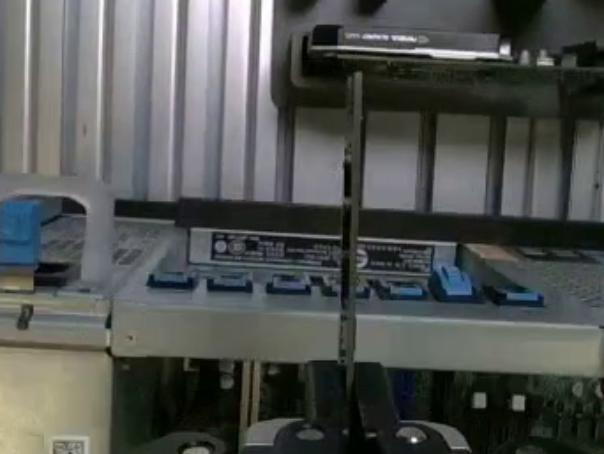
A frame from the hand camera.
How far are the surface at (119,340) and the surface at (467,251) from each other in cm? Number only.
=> 20.1
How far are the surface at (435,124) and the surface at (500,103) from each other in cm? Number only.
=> 3.7
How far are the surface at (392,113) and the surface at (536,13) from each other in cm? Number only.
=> 9.4
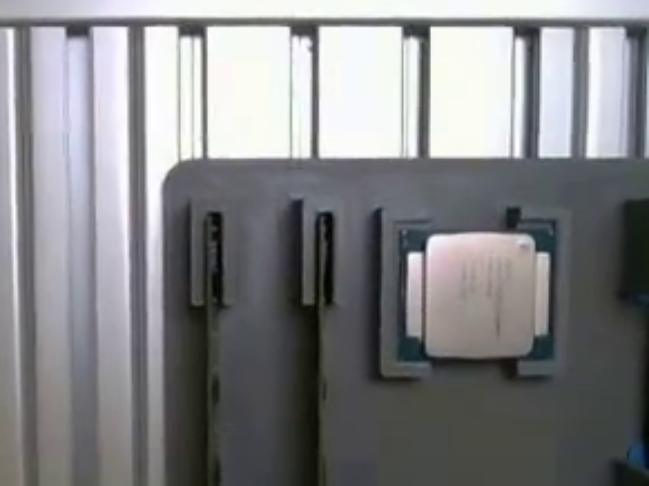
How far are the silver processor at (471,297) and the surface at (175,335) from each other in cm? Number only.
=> 10.2
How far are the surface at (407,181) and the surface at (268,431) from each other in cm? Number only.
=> 10.0
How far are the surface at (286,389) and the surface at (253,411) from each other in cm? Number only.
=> 1.4
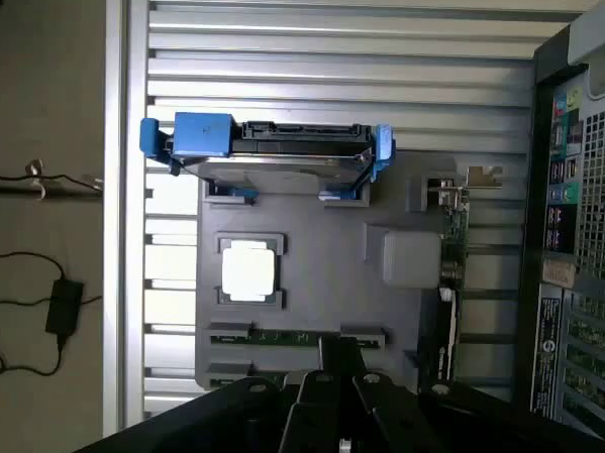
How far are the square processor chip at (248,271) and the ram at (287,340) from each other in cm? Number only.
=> 6.8
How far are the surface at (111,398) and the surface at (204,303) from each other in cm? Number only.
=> 12.3
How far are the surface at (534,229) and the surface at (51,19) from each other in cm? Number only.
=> 146.6
